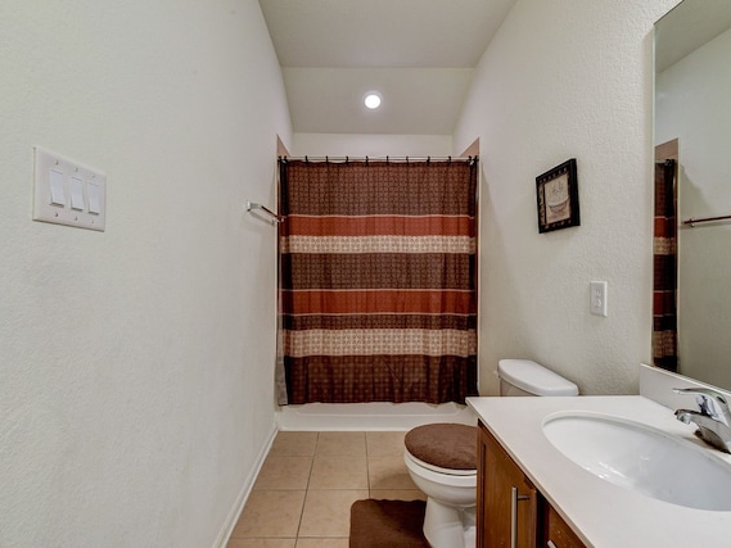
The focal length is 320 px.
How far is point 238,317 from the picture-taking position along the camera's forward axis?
4.99 ft

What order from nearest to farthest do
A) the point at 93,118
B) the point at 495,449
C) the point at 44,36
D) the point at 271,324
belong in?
the point at 44,36 < the point at 93,118 < the point at 495,449 < the point at 271,324

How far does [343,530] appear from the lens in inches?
56.9

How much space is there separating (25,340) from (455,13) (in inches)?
93.6

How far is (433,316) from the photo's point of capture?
2.33 m

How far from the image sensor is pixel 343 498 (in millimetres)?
1643

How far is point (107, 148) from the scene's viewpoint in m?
0.68

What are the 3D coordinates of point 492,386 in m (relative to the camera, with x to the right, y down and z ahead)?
(0.82, 0.73, 2.12)

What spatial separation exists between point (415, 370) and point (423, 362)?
0.26 ft

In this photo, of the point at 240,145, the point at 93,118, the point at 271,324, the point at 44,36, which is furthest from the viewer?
the point at 271,324

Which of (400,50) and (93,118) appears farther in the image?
(400,50)

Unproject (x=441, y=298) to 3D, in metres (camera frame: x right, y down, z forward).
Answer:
(0.54, 0.17, 2.33)

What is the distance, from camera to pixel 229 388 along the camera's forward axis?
1.42 meters

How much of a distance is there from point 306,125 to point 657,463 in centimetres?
294

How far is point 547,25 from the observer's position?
1.47 meters

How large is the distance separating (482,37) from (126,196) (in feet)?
7.51

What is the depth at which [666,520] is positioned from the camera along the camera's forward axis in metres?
0.53

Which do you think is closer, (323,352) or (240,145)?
(240,145)

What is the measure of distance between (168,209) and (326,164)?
1518 mm

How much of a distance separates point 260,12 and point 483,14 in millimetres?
1286

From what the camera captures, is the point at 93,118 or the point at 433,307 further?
the point at 433,307

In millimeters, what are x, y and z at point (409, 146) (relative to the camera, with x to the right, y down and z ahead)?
(394, -1149, 2939)

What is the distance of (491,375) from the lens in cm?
211
